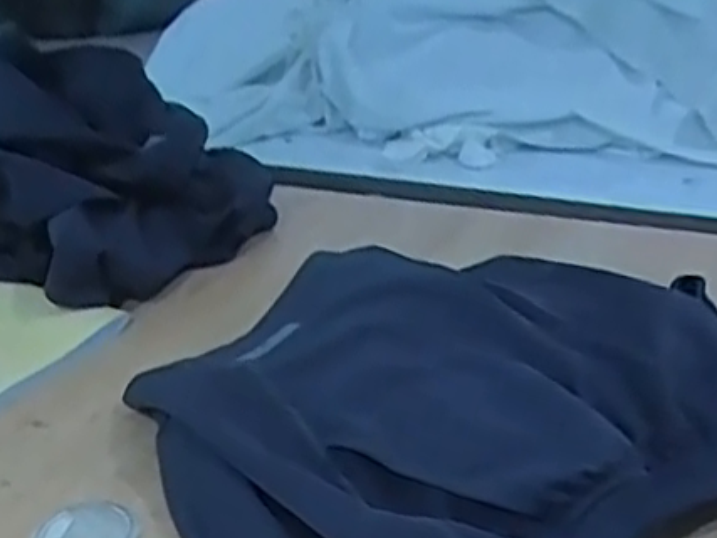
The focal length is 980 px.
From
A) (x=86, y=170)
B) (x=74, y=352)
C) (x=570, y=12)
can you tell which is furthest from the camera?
(x=570, y=12)

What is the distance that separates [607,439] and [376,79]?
0.812 metres

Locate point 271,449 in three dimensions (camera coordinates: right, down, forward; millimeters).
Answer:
(-53, 109, 580)

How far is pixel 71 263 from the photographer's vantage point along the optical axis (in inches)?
33.21

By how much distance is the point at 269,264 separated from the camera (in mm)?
1007

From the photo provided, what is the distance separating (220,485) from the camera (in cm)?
57.2

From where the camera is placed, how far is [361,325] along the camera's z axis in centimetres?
68.8

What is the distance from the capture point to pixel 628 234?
3.296 feet

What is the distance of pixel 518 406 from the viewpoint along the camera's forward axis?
0.584 meters

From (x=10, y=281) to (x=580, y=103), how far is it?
0.678 m

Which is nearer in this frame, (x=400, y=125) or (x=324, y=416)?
(x=324, y=416)

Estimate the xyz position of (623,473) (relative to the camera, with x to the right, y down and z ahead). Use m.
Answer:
(0.147, 0.113, 0.540)

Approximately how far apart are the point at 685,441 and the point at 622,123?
669mm

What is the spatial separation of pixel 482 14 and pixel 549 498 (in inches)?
31.10

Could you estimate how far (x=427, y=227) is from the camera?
108.6 cm

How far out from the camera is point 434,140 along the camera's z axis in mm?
1207

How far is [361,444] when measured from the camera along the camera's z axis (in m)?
0.580

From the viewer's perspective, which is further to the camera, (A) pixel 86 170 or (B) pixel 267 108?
(B) pixel 267 108

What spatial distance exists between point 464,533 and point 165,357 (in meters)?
0.336

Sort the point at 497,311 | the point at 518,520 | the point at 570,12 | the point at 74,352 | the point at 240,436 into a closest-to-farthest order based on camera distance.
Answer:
the point at 518,520 → the point at 240,436 → the point at 497,311 → the point at 74,352 → the point at 570,12

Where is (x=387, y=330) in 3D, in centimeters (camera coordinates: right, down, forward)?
(2.0, 4.3, 67.9)

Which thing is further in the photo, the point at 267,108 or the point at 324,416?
the point at 267,108

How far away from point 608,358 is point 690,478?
9.3 centimetres
